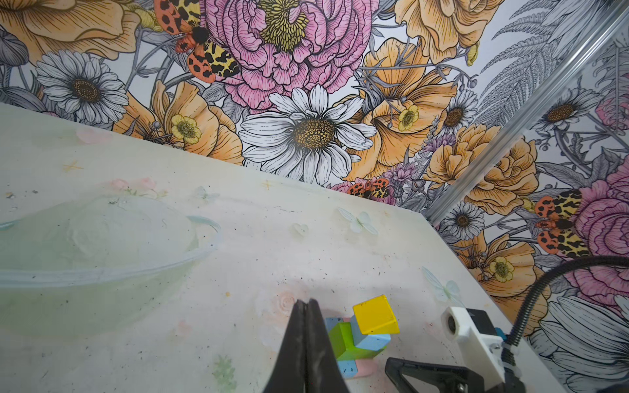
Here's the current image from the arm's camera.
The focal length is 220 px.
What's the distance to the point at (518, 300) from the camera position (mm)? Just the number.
593

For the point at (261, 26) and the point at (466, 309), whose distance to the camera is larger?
point at (261, 26)

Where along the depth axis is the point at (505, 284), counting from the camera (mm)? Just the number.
623

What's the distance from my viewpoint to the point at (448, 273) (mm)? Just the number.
570

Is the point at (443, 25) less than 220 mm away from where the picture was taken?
no

